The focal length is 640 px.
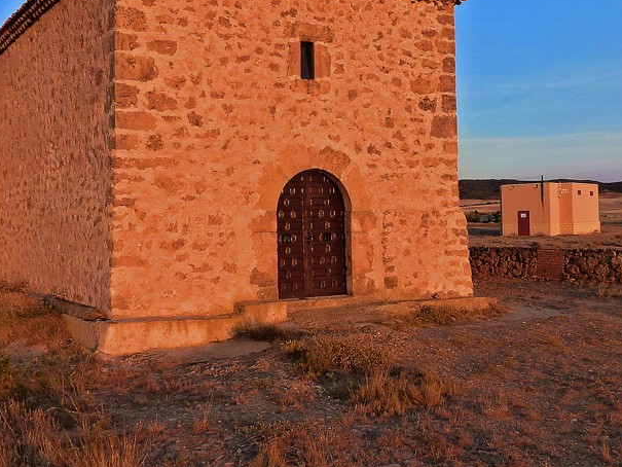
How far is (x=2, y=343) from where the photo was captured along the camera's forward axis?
8.72 m

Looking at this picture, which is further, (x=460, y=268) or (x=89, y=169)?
(x=460, y=268)

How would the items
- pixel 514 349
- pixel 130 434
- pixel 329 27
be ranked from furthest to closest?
1. pixel 329 27
2. pixel 514 349
3. pixel 130 434

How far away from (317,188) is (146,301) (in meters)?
3.17

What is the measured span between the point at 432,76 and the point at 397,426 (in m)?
7.14

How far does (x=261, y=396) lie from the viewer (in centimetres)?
625

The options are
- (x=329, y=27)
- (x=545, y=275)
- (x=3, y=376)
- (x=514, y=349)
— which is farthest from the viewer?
(x=545, y=275)

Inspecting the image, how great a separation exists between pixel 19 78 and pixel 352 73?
638 cm

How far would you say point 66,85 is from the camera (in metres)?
9.70

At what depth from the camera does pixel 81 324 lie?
8.42 metres

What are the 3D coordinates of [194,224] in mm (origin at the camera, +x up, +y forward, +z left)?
(127, 8712, 1582)

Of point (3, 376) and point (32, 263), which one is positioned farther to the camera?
point (32, 263)

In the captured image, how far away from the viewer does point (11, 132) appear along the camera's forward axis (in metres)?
12.4

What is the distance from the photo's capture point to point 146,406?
599 centimetres

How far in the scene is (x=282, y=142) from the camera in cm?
938

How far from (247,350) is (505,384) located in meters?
3.09

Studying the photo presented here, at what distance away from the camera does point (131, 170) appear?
26.9 feet

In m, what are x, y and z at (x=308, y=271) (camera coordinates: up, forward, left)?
(-0.57, 9.89, 0.03)

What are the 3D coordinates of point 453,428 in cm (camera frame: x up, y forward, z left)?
(-158, 529, -116)

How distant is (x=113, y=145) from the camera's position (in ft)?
26.6

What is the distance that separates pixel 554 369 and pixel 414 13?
249 inches

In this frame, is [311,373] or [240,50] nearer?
[311,373]

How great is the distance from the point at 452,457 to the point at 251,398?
217cm
